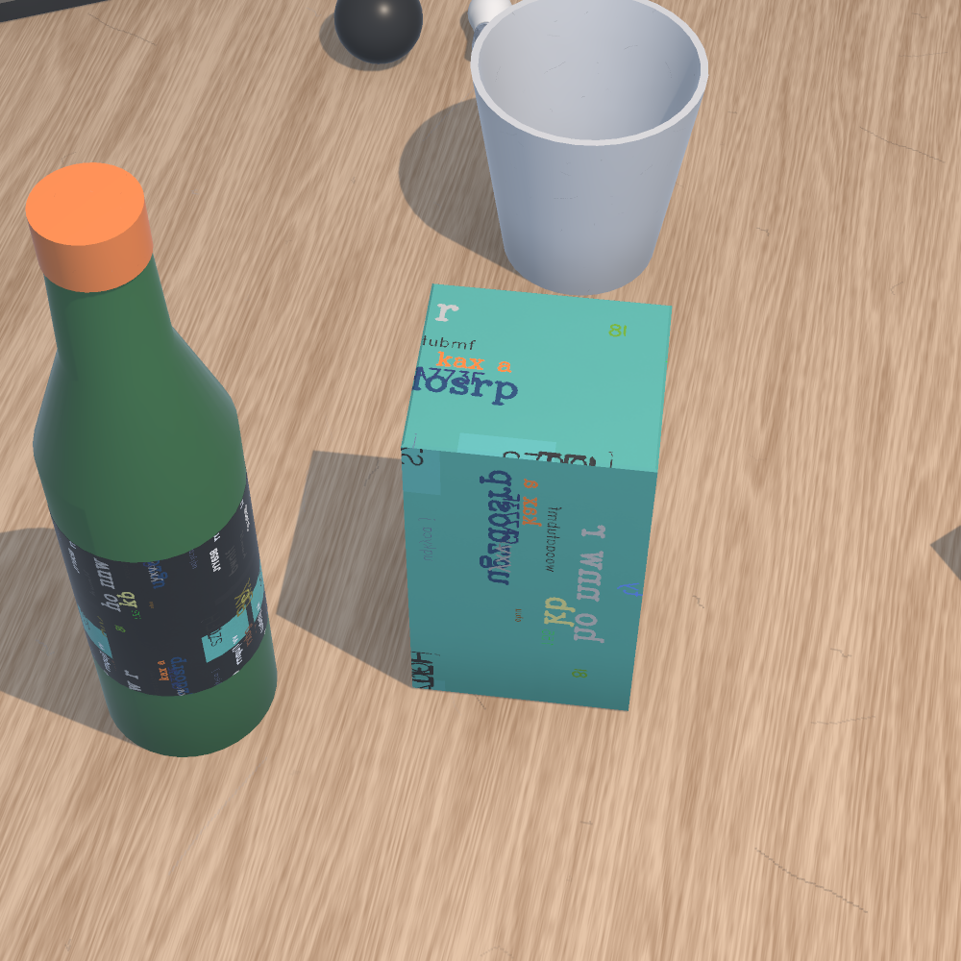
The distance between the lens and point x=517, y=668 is 650 millimeters.
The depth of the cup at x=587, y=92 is 785 millimeters.
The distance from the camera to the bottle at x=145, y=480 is 538 millimeters.
